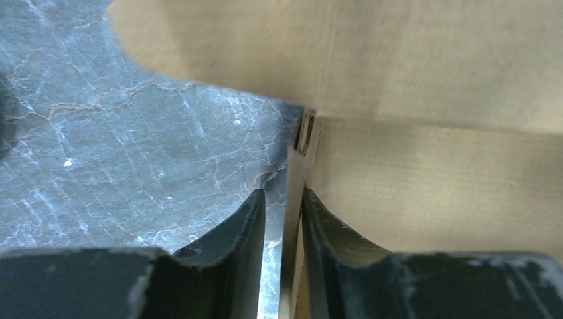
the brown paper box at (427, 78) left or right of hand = right
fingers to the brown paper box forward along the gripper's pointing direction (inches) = 0.8
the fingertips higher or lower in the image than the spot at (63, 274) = higher
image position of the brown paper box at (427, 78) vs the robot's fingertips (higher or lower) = higher
